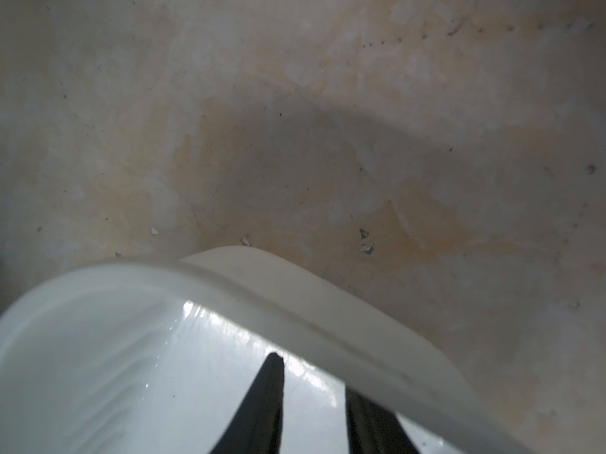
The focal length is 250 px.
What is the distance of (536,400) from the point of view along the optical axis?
0.370 feet

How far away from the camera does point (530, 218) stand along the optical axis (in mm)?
103

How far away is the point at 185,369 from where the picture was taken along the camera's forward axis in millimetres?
128

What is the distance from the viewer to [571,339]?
0.108 meters

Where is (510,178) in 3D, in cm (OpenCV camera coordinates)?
(8.3, -1.8, 10.2)

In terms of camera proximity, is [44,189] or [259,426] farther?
[44,189]

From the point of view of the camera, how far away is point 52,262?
0.419 feet

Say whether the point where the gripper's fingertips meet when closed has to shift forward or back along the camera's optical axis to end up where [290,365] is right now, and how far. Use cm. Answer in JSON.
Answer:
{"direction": "forward", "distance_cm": 2.7}

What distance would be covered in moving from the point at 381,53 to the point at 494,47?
1.64 inches

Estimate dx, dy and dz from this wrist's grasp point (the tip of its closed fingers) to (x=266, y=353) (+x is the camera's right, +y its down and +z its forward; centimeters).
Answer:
(-1.7, 0.7, 2.6)

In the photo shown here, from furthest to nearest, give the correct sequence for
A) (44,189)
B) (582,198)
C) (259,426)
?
(44,189) → (582,198) → (259,426)

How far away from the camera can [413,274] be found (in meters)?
0.111

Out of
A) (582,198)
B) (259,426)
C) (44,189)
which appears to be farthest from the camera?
(44,189)

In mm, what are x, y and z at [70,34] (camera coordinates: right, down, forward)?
(-105, -81, 112)

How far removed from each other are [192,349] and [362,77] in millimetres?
140

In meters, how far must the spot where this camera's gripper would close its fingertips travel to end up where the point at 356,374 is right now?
0.024

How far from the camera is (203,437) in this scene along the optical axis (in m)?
0.132

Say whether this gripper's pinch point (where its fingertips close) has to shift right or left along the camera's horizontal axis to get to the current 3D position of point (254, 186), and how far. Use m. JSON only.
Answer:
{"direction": "left", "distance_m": 0.021}

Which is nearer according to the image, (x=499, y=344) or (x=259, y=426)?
(x=259, y=426)

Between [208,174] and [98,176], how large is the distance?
55mm

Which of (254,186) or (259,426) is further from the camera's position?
(254,186)

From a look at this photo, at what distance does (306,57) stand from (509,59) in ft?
0.254

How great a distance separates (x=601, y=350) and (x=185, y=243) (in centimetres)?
18.4

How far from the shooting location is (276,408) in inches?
3.09

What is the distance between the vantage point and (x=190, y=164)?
11.4 centimetres

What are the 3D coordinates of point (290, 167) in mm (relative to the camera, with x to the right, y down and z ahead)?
(-5, -24, 110)
